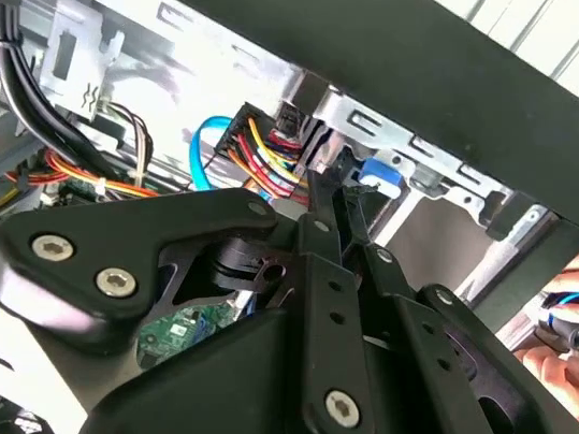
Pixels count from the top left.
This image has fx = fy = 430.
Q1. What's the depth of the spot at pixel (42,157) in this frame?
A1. Roughly 30 centimetres.

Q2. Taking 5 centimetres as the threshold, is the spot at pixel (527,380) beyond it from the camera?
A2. Yep.

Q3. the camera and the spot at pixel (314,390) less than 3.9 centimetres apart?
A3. Nope.

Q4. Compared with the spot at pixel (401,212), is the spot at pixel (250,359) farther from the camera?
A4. Nope.

